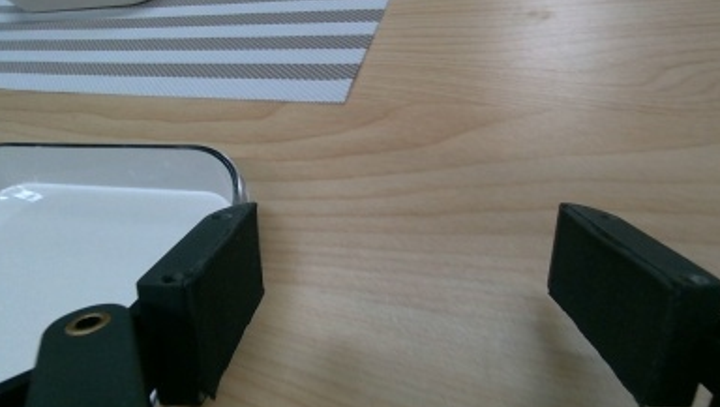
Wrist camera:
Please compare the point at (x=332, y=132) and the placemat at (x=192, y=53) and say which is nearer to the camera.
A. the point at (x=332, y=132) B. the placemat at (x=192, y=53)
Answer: A
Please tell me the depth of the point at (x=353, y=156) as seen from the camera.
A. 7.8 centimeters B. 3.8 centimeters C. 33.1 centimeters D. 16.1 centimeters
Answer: D
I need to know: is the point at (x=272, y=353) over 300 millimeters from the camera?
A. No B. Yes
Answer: A
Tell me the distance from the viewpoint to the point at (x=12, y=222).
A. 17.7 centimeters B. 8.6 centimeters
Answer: A
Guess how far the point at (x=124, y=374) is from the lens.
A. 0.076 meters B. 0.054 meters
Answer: B
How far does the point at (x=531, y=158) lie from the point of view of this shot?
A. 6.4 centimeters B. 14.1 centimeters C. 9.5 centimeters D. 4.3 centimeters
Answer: B
